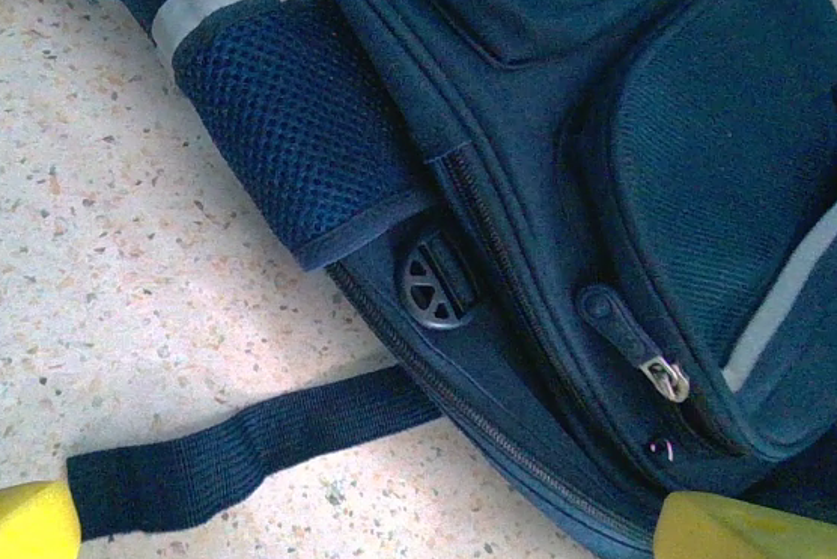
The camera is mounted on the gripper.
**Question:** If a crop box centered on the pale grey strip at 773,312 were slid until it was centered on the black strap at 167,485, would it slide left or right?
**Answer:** left

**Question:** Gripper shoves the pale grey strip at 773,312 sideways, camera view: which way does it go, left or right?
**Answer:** right

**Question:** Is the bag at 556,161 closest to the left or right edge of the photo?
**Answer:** right

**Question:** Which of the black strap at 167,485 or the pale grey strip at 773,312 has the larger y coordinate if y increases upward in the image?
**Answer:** the pale grey strip

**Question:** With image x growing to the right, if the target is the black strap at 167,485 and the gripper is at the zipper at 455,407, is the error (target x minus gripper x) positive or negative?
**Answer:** negative

